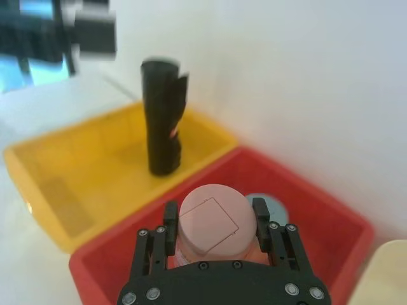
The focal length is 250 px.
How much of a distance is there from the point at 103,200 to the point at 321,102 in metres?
0.293

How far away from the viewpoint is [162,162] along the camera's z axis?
344 mm

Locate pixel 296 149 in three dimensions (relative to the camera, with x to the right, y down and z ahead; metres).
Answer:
(0.124, -0.004, 0.334)

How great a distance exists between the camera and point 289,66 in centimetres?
29.5

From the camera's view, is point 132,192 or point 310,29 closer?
point 310,29

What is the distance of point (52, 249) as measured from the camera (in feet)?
0.839

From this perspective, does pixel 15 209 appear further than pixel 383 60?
Yes

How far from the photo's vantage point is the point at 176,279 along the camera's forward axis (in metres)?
0.102

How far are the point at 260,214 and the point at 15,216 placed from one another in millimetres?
278

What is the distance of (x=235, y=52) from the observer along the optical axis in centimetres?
34.2

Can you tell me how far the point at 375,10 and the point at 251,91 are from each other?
162 millimetres

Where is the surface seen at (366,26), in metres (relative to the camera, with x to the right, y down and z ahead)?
(0.147, -0.115, 0.224)

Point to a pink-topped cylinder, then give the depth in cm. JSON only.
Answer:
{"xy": [209, 220], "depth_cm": 14.9}

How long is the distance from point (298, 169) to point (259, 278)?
10.54 inches

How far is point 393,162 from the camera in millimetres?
257

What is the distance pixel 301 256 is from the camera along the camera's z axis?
0.128m

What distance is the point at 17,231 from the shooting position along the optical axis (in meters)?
0.266
